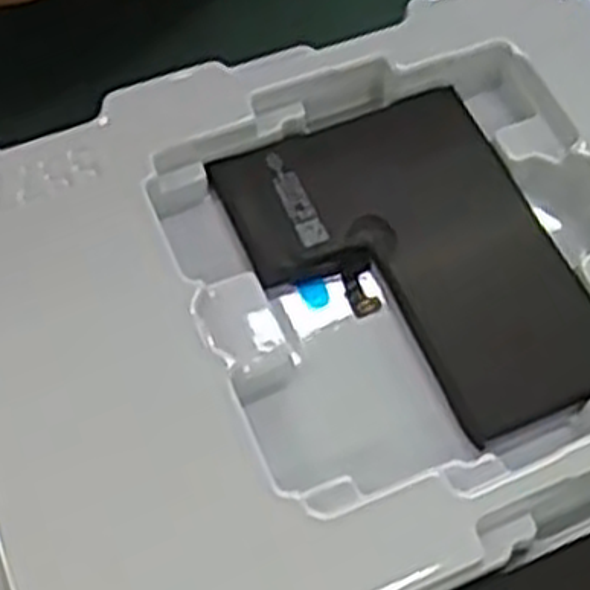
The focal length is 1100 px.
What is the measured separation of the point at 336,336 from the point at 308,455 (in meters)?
0.025

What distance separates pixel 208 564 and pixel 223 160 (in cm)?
8.7

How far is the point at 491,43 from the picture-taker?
0.816ft

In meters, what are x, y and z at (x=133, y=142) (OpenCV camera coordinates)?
(-0.034, -0.032, 0.229)

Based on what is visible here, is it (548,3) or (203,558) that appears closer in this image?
(203,558)

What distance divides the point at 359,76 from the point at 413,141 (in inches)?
0.76

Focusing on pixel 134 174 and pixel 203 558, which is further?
pixel 134 174

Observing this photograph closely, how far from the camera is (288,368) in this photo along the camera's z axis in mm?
220

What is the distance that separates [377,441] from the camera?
21.7cm

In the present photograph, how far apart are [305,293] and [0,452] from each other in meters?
0.067

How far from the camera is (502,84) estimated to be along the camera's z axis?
25.4 centimetres

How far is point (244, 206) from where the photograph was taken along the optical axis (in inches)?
9.11

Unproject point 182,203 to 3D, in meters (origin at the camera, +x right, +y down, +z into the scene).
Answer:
(-0.024, -0.020, 0.233)

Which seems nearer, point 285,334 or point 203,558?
point 203,558

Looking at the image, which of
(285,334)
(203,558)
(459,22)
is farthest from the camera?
(459,22)

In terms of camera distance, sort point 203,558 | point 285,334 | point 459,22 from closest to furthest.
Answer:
point 203,558
point 285,334
point 459,22

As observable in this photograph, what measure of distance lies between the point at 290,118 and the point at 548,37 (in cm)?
6.4

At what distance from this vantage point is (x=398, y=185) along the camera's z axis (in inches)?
9.30

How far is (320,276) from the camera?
0.228 m

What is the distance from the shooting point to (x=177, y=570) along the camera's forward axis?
19.3 centimetres

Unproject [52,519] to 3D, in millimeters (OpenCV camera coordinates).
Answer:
(-42, 38, 194)

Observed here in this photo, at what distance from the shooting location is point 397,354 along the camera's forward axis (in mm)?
225
